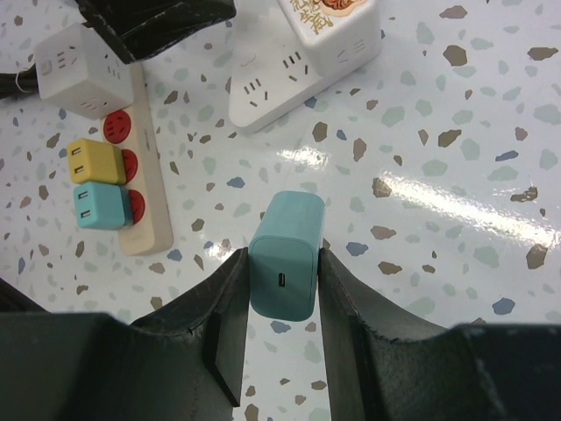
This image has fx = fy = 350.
From the viewpoint of someone facing the lens, which side is the light blue plug at pixel (285,245) on when compared to the yellow plug at pixel (94,161), left or right? left
If the camera faces along -z, as in OpenGL, which would have the smaller z coordinate, the white cube adaptor at pixel (84,79) or the light blue plug at pixel (285,245)? the white cube adaptor
With the camera turned upside down around its lens axis, which side of the light blue plug at pixel (285,245) would the yellow plug at pixel (94,161) be on, left or right? right
Which way, left or right, should you tell someone standing in front of the camera and facing it to turn so the white cube adaptor at pixel (84,79) is straight ahead? right
At a constant speed, which of the light blue plug at pixel (285,245) or the yellow plug at pixel (94,161) would the camera reach later if heading straight for it? the yellow plug
